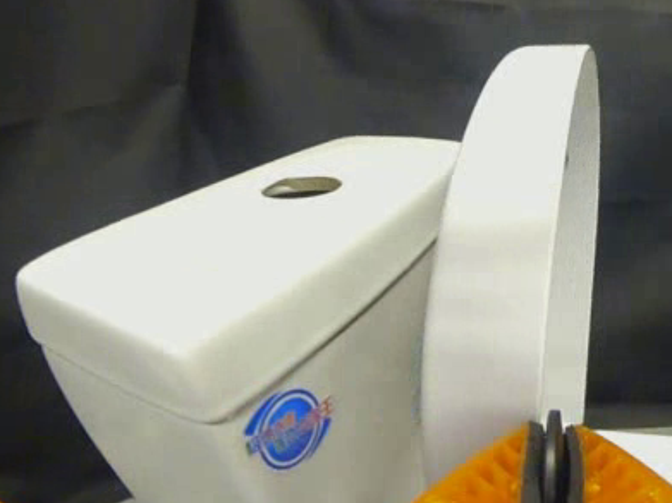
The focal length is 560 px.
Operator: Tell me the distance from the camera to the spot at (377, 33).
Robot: 95.5 centimetres.
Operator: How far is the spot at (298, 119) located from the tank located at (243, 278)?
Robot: 85.9 centimetres.
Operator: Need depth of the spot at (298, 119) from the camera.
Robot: 102.3 centimetres.
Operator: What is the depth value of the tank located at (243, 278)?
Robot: 21.3 centimetres.
